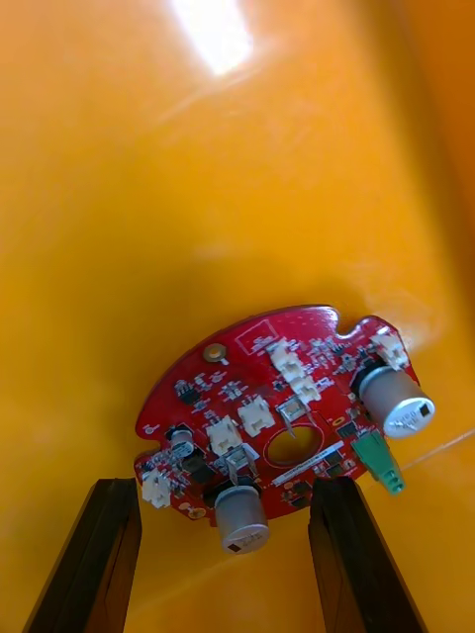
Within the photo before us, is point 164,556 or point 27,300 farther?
point 164,556

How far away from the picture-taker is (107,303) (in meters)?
0.109

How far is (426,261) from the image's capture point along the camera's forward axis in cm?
11.8

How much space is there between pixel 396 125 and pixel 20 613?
0.215 metres

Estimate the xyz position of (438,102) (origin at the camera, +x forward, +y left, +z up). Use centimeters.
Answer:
(9.9, -5.4, 5.3)

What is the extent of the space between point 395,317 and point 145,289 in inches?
3.08

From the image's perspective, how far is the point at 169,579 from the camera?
15.5cm

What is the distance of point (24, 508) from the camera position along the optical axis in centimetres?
13.2

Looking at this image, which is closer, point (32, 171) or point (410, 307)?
point (32, 171)

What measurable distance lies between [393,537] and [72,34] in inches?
6.91

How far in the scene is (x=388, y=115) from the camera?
0.330 ft

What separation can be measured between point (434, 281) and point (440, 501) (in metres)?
0.079

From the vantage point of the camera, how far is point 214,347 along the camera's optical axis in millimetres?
102

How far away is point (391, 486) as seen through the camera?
0.127 meters

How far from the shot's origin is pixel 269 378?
111mm

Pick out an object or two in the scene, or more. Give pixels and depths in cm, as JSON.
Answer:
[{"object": "round red circuit board", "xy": [287, 396], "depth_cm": 11.6}]

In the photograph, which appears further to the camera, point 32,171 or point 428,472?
point 428,472

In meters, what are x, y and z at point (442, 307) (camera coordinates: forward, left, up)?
(0.125, -0.069, 0.000)
